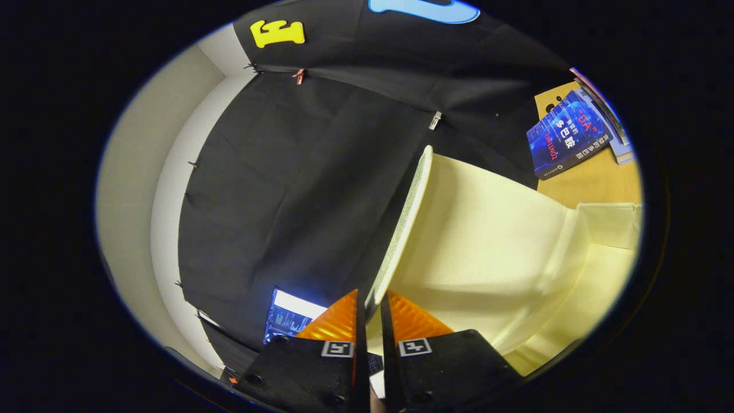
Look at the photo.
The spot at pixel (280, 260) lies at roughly 69 cm from the camera.
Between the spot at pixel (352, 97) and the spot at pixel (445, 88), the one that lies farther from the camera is the spot at pixel (352, 97).
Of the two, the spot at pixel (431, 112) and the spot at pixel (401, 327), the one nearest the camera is the spot at pixel (401, 327).
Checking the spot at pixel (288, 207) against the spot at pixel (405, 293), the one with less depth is the spot at pixel (405, 293).
